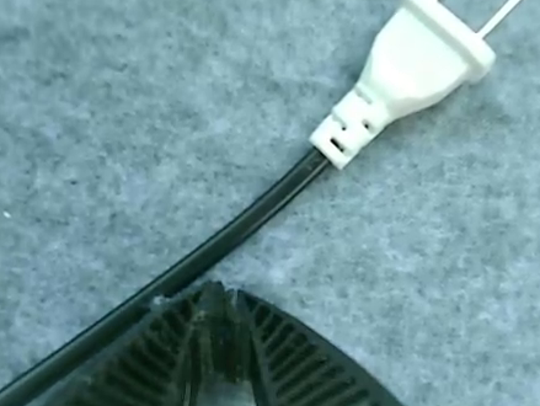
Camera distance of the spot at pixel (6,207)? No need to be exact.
Somewhere near 5 inches.
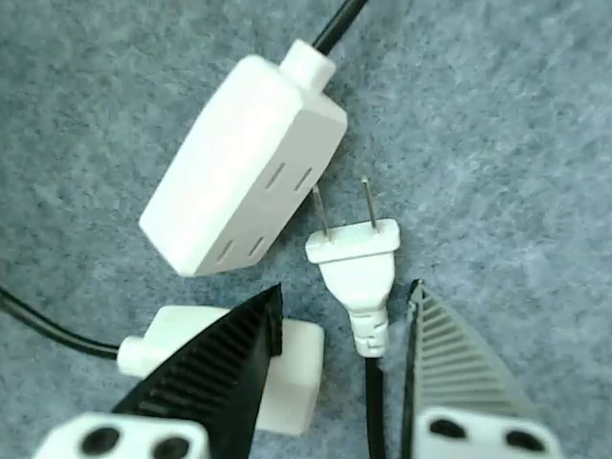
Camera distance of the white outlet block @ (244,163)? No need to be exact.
Somewhere near 4 inches.
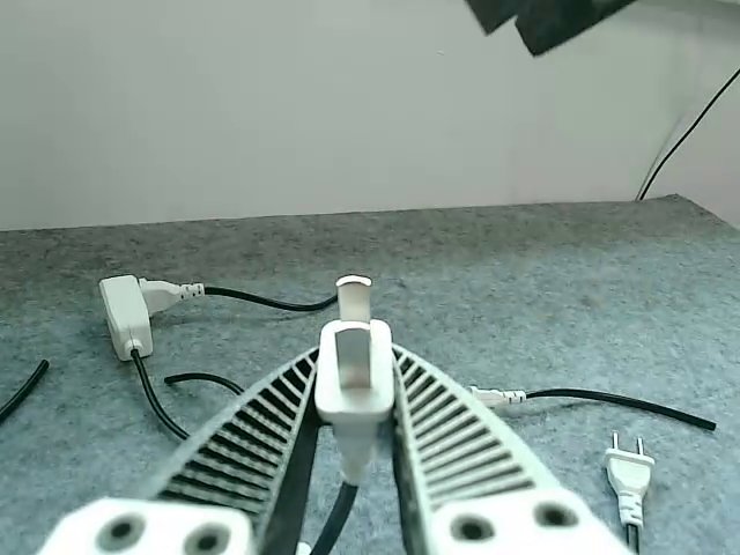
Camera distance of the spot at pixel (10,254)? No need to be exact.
Somewhere near 17 inches.
